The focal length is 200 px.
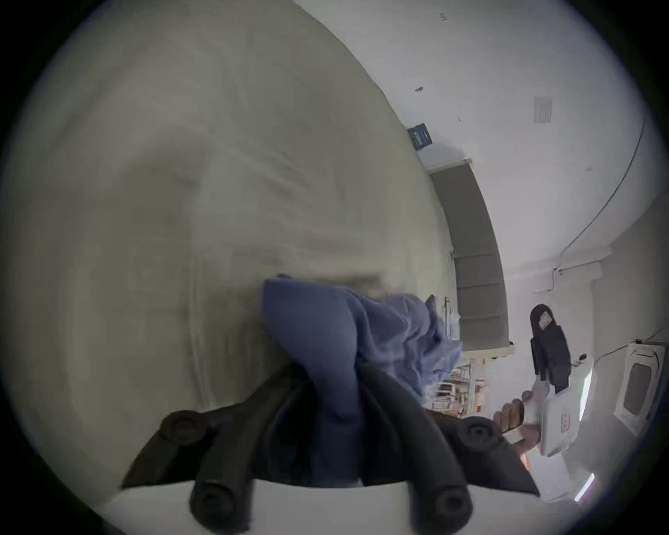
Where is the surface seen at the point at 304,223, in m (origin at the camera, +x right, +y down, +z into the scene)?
(-0.021, -0.031, 0.134)

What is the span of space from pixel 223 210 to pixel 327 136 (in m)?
0.15

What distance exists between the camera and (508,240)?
1407 millimetres

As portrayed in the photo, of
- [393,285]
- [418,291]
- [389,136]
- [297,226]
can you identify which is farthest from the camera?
[389,136]

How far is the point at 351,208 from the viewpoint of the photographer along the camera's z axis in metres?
0.19

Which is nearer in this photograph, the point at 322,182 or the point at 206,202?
the point at 206,202

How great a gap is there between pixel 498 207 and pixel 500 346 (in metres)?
1.53

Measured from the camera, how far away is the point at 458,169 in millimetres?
1010

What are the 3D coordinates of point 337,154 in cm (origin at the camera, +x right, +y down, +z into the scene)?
(0.3, -11.9, 18.5)

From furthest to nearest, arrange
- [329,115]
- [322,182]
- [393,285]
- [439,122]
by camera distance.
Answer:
[439,122] > [393,285] > [329,115] > [322,182]

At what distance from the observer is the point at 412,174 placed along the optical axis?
0.55 m

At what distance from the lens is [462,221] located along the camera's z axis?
93.7 centimetres

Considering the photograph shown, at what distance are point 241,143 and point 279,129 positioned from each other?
0.140ft

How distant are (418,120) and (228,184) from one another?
1188 mm

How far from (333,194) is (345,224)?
0.03 meters

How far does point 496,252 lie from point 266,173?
1118 mm

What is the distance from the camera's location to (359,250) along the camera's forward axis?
0.19 metres

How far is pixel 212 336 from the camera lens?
75 millimetres

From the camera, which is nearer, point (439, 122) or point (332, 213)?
point (332, 213)

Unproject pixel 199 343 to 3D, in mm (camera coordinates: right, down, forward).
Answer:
(-60, 33, 70)

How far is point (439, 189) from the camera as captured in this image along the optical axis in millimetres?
1059

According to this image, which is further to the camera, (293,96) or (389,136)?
(389,136)

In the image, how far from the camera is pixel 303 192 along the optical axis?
0.450 ft
